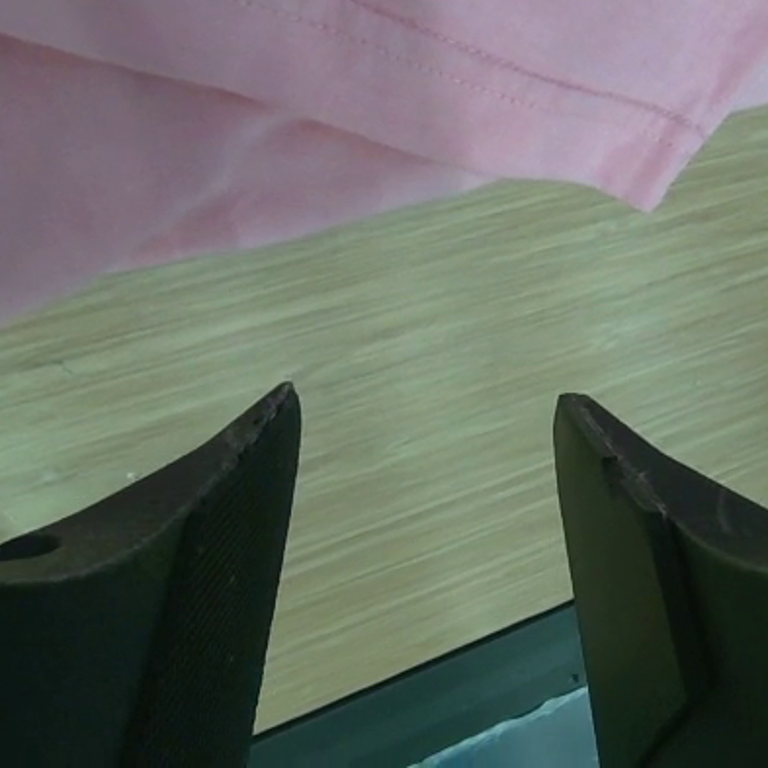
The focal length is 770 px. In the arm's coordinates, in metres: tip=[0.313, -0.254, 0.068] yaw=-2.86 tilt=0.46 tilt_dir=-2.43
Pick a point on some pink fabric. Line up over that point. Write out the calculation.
Pink fabric: pixel (137, 45)
Going straight down, the gripper lands at: (339, 246)
Gap right in the image ≈ -0.035 m
Gap up in the image ≈ 0.060 m
Image right, in the arm's axes = (cos(yaw), sin(yaw)) = (cos(-2.86), sin(-2.86)) = (-0.961, -0.278)
Image up, in the arm's axes = (-sin(yaw), cos(yaw)) = (0.278, -0.961)
Move = gap right × image right + gap up × image up = -0.035 × (-0.961, -0.278) + 0.060 × (0.278, -0.961) = (0.050, -0.048) m
Target = tip + move = (0.313, -0.254) + (0.050, -0.048) = (0.363, -0.302) m
Length of the move = √(0.050² + (-0.048)²) = 0.069 m
Lined up before the move (within 0.02 m)? 0.069 ≥ 0.02, so no
